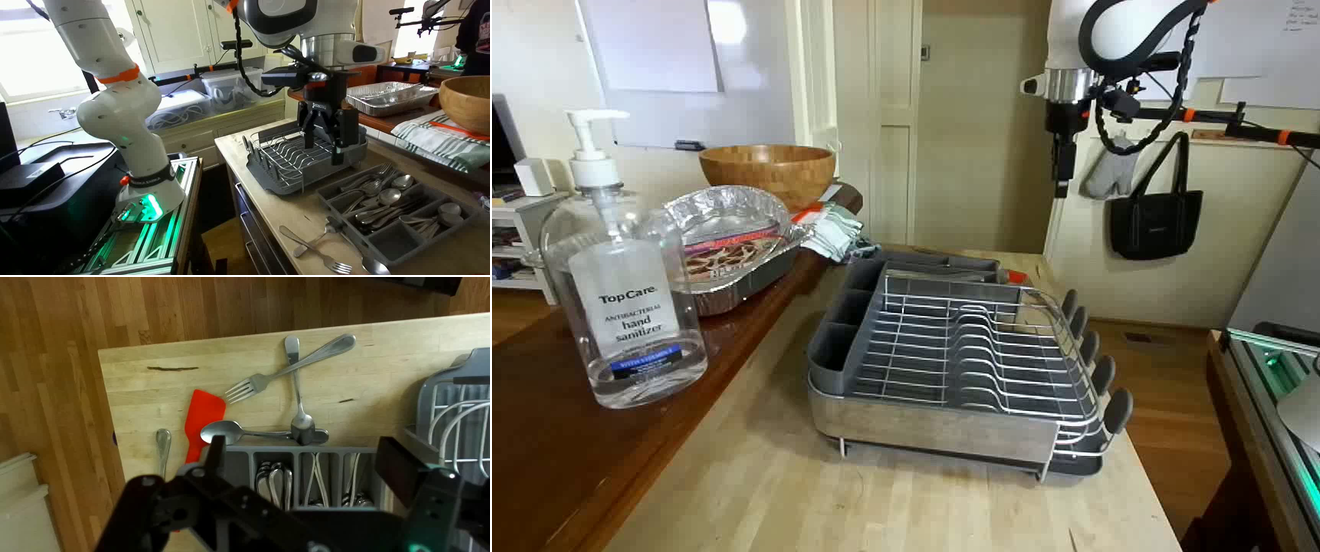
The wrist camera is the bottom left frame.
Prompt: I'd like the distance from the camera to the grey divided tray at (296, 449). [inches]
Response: About 15.5 in from the camera.

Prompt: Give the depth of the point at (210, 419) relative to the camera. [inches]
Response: 17.3 in from the camera.

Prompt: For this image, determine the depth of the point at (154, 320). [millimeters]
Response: 1332 mm from the camera.

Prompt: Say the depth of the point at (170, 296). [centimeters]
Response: Approximately 129.5 cm.

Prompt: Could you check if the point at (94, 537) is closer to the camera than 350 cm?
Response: yes

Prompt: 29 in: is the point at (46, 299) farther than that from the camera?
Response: yes

